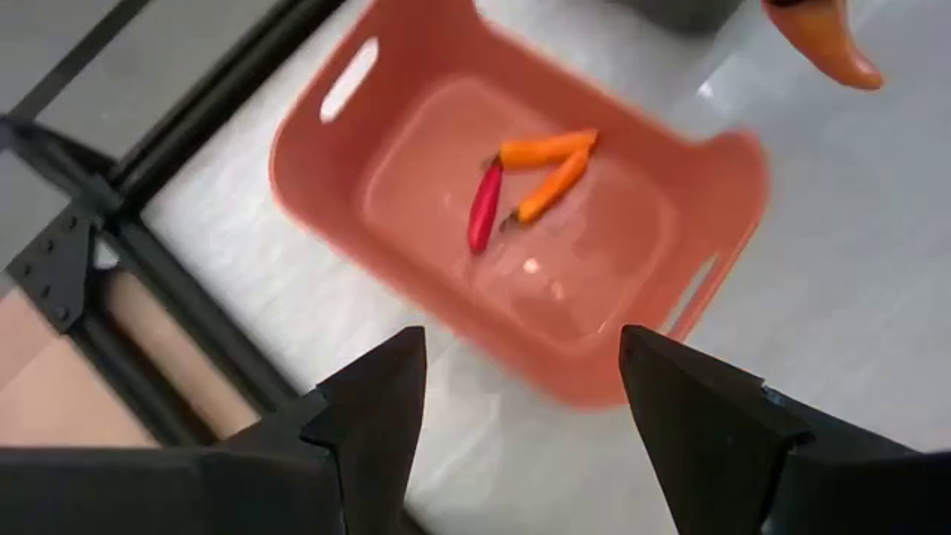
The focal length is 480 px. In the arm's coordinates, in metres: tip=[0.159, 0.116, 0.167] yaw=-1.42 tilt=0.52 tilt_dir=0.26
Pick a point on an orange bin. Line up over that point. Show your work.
Orange bin: pixel (621, 260)
Spot straight below the gripper: (518, 356)
Error right in the image: about 0.061 m
Error up in the image: about 0.054 m
Image right, in the arm's axes = (cos(yaw), sin(yaw)) = (cos(-1.42), sin(-1.42)) = (0.150, -0.989)
Image up, in the arm's axes = (-sin(yaw), cos(yaw)) = (0.989, 0.150)
Move = error right * image right + error up * image up = 0.061 * (0.150, -0.989) + 0.054 * (0.989, 0.150) = (0.063, -0.052) m
Target = tip + move = (0.159, 0.116) + (0.063, -0.052) = (0.222, 0.064) m
Distance to move = sqrt(0.063^2 + (-0.052)^2) = 0.082 m
Already lined up (within 0.02 m)? 0.082 >= 0.02, so no
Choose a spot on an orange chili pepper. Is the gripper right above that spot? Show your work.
Orange chili pepper: pixel (529, 153)
Spot straight below the gripper: (518, 356)
Error right in the image: about 0.010 m
Error up in the image: about 0.116 m
Image right, in the arm's axes = (cos(yaw), sin(yaw)) = (cos(-1.42), sin(-1.42)) = (0.150, -0.989)
Image up, in the arm's axes = (-sin(yaw), cos(yaw)) = (0.989, 0.150)
Move = error right * image right + error up * image up = 0.010 * (0.150, -0.989) + 0.116 * (0.989, 0.150) = (0.116, 0.008) m
Target = tip + move = (0.159, 0.116) + (0.116, 0.008) = (0.275, 0.124) m
Distance to move = sqrt(0.116^2 + 0.008^2) = 0.116 m
Lined up (within 0.02 m)? 0.116 >= 0.02, so no
